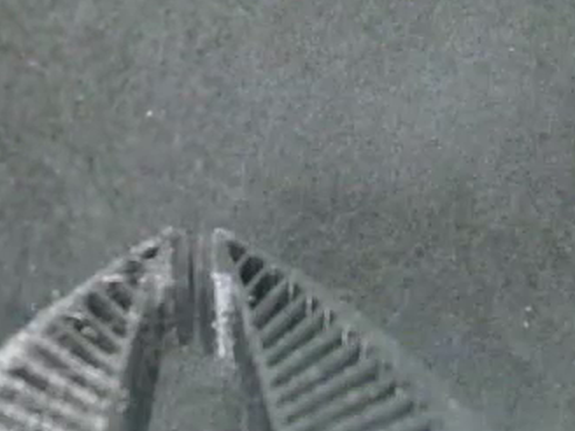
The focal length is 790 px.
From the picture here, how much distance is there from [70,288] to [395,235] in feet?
0.220

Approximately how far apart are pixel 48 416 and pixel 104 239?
63 millimetres

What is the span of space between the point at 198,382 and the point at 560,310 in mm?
80

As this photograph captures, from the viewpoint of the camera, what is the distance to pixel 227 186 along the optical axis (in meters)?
0.160

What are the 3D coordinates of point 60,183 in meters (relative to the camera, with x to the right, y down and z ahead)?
(-0.044, -0.006, 0.153)

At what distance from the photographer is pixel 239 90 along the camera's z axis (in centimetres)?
16.0

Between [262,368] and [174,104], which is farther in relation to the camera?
[174,104]

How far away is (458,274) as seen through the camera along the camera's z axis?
17.3cm

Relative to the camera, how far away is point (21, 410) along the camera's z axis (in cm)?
9.6

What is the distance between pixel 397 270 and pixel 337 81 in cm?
4.2

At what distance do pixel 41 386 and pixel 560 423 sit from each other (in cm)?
12.2

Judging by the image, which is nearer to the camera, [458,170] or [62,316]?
[62,316]

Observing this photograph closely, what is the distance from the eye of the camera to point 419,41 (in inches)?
6.62

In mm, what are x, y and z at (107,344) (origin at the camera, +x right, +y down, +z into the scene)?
(-24, 17, 109)

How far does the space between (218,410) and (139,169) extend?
0.050 meters

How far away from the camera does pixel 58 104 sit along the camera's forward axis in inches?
5.97

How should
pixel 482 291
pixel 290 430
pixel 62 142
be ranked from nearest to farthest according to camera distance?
1. pixel 290 430
2. pixel 62 142
3. pixel 482 291

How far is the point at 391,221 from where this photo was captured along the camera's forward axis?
0.169 m

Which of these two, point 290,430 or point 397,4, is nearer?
point 290,430

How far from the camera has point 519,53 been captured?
0.570 feet

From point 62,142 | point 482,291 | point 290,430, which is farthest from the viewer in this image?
point 482,291

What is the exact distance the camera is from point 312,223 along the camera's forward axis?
0.164 m

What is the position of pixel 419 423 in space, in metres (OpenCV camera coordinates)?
(0.015, 0.024, 0.095)
